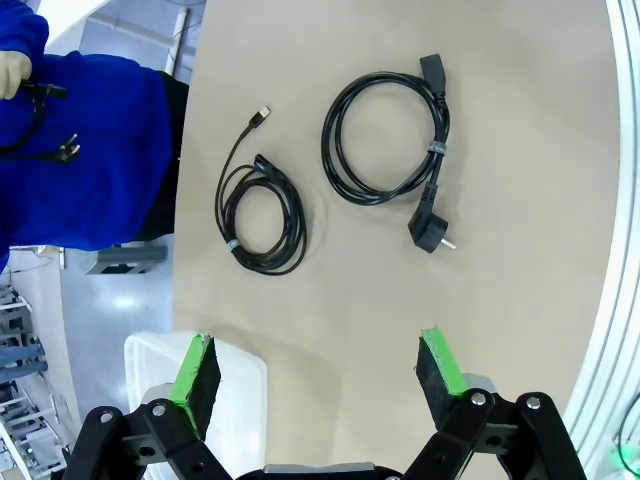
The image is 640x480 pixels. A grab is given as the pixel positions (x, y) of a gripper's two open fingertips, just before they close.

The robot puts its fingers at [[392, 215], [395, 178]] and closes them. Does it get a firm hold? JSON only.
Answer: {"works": true}

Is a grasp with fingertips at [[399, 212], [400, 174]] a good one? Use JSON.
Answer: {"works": true}

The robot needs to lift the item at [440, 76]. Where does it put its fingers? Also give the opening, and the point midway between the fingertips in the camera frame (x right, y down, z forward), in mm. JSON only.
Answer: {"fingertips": [[419, 151], [457, 150]], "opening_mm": 42, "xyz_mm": [125, -101, 357]}

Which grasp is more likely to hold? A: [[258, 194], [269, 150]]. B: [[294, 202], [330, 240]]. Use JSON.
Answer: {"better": "A", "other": "finger_hits_object"}

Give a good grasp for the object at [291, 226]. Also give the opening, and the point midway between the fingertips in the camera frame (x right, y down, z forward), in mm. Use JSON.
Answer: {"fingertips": [[273, 213], [305, 168]], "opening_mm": 73, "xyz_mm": [-37, -70, 450]}

